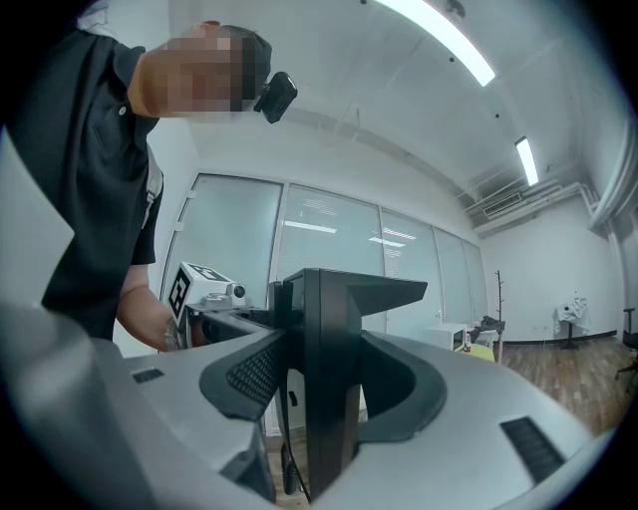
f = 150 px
Which is further off, pixel (282, 171) or pixel (219, 254)? -> pixel (282, 171)
From the camera, how far is pixel (210, 170)? Answer in cm. Leave out the unit. -> 117.3
Pixel (198, 204) is how far from the camera? Answer in cm. Leave out the unit. -> 110.0
